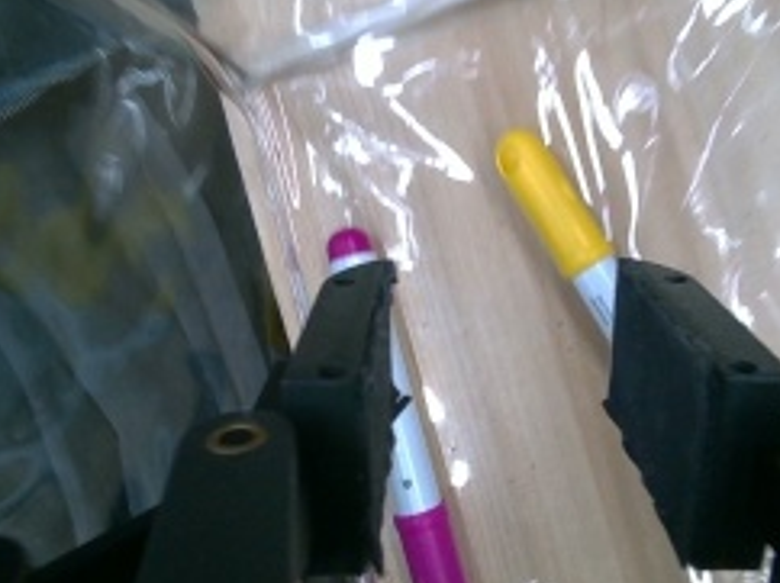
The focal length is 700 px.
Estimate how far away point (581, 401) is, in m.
0.218
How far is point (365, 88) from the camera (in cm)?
22.8
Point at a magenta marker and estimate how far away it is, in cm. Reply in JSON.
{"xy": [417, 504], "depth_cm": 21.0}
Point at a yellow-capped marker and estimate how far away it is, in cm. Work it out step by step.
Pixel: (552, 204)
Edge pixels: (546, 243), (592, 213)
Apparent span = sqrt((592 - 546)^2 + (243 - 213)^2) = 55 px
Actual span ≈ 1.6 cm
Depth = focal length * actual span / apparent span = 700 * 1.6 / 55 = 20.4 cm
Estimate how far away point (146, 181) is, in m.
0.262
